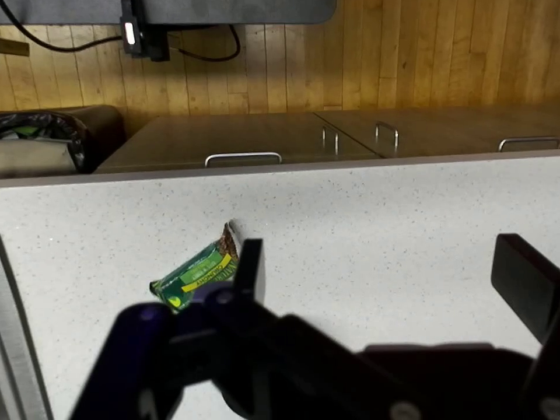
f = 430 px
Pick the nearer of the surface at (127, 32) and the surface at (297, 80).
The surface at (127, 32)
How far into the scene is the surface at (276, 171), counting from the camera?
0.479m
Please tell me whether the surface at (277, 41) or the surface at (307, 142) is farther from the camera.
The surface at (277, 41)
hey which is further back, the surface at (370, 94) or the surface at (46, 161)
The surface at (370, 94)
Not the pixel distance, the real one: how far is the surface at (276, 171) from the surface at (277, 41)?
0.854m
